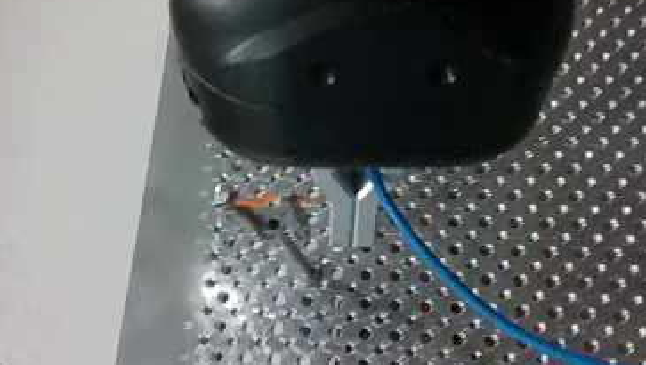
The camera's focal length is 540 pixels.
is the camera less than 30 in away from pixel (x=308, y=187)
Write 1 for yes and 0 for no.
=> 1
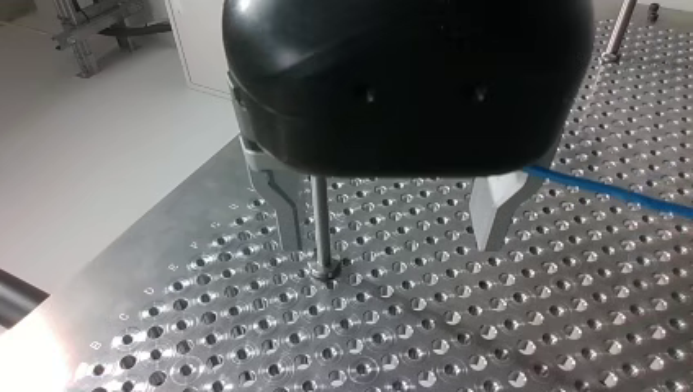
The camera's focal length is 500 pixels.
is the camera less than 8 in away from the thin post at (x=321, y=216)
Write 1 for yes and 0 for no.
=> 0
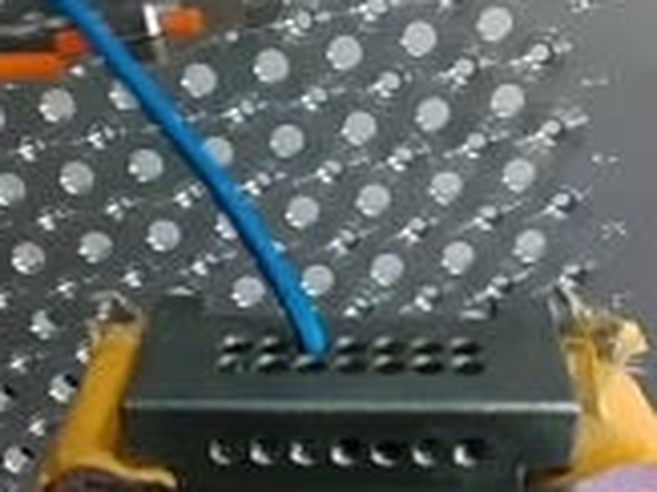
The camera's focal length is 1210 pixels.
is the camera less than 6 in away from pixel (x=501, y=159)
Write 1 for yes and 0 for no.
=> 0
